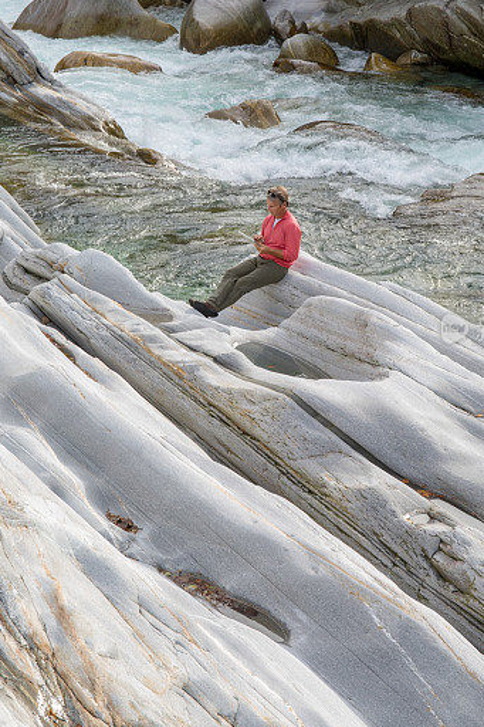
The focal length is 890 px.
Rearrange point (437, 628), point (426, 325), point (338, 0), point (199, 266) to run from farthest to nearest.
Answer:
point (338, 0) → point (199, 266) → point (426, 325) → point (437, 628)

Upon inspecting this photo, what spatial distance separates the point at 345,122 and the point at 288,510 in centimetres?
1445

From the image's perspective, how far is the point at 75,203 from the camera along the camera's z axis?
44.2ft

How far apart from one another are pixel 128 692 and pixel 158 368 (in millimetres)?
2933

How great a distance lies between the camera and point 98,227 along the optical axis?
12784 millimetres

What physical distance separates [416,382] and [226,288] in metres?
2.76

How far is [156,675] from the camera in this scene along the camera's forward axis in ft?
12.0

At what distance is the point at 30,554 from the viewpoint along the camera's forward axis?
380 centimetres

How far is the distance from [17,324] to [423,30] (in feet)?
62.0

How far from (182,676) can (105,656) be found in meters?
0.35

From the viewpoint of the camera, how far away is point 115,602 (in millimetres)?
3958

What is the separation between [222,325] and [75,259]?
4.54 feet

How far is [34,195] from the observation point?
44.7ft

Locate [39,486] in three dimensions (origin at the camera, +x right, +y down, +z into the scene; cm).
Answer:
(-101, 61, 451)

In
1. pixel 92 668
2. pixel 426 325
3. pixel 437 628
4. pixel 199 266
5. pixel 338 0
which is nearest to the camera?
pixel 92 668

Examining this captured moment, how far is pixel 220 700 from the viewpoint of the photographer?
12.2ft

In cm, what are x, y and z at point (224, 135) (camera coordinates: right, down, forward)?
(-34, -461, 1787)

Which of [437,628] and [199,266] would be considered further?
[199,266]

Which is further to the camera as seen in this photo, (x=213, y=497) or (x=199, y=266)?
(x=199, y=266)

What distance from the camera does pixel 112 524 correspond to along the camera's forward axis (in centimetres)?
478

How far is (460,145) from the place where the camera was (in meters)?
17.6

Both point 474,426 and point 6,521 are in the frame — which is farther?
point 474,426

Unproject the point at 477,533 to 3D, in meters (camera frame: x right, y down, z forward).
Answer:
(1.32, 0.95, 4.95)
